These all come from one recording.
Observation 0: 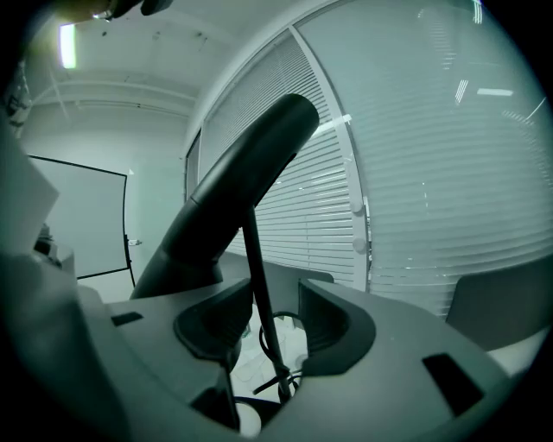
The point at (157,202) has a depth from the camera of 1548 mm.
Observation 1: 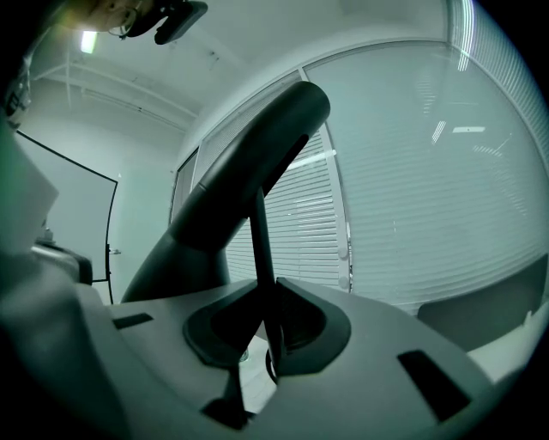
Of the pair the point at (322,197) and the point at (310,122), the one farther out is the point at (322,197).
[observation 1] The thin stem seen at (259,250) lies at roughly 100 mm from the camera.
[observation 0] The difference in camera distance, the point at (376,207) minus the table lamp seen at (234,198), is 190 mm.
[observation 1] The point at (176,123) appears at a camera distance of 1851 mm.
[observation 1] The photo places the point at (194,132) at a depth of 1607 mm.
